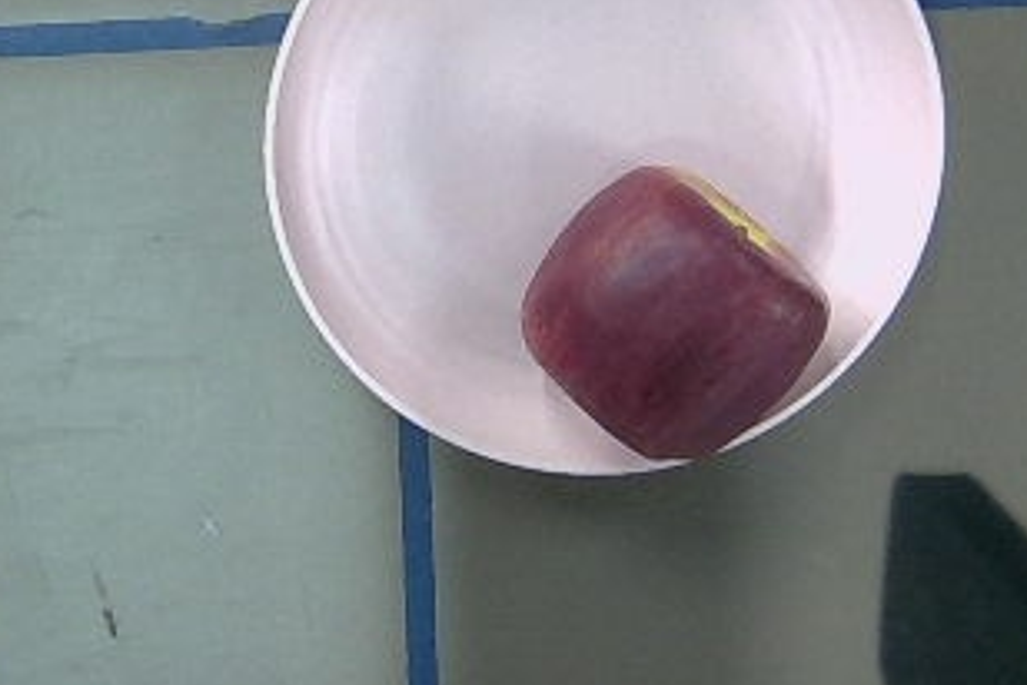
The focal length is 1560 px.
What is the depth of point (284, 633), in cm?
50.6
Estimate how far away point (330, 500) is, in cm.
49.8
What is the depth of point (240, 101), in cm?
47.7
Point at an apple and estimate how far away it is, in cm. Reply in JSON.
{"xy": [669, 317], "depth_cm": 40.4}
